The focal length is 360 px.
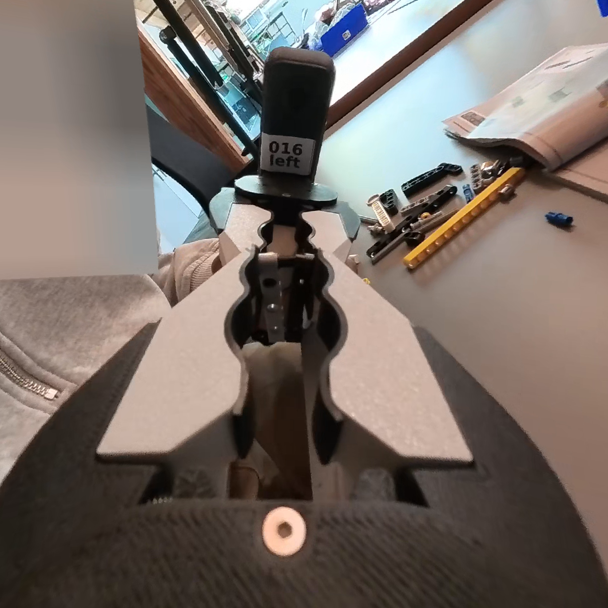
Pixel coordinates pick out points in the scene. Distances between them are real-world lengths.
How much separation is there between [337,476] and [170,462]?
13.9cm

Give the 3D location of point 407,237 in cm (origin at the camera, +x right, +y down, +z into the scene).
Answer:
(7.8, -5.1, 27.6)

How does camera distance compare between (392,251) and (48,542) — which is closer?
(48,542)

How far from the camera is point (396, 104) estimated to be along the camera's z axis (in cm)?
57.2

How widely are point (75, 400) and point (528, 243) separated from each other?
231 millimetres

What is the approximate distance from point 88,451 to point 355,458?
0.163 feet

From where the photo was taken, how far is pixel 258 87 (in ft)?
4.877

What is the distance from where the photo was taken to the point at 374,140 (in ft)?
1.688

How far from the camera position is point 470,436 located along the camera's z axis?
0.230ft

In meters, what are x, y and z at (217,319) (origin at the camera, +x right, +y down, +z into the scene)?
(-0.023, 0.004, 0.094)

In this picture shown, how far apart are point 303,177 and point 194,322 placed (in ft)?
0.672

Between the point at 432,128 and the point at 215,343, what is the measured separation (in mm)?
425

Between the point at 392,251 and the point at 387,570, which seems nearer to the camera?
the point at 387,570

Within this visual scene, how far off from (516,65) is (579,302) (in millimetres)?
358

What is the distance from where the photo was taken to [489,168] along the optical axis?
27.2 cm

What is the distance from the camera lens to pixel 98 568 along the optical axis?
47 mm

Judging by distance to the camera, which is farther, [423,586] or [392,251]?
[392,251]

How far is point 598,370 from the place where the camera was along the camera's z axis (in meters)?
0.147

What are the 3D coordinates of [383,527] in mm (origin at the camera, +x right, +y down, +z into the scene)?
(11, 31, 53)

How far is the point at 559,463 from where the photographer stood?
0.135m

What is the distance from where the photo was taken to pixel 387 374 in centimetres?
8.1
